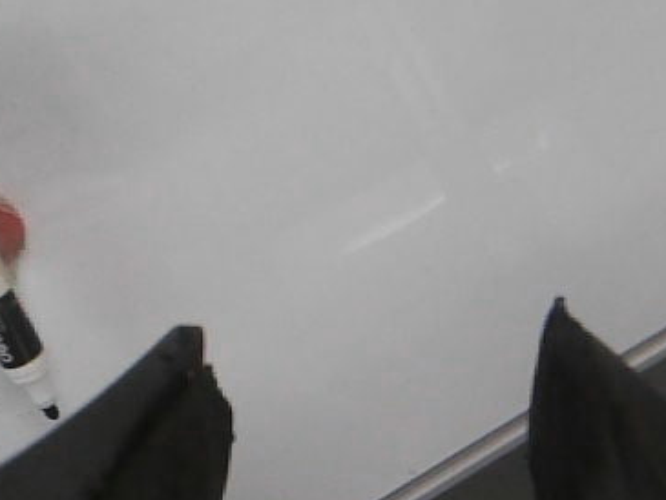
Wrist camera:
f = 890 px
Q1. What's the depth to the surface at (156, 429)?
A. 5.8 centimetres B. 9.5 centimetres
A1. B.

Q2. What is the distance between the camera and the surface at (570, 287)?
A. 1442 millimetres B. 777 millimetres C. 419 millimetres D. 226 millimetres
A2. C.

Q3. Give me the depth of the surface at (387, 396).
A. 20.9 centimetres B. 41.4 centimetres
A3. B.

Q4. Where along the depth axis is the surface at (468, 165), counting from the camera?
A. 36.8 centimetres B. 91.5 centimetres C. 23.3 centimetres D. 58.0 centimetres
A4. A.

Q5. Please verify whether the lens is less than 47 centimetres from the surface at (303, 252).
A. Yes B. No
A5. A.

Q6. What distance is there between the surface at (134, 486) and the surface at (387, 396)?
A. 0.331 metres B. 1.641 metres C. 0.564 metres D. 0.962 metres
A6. A.

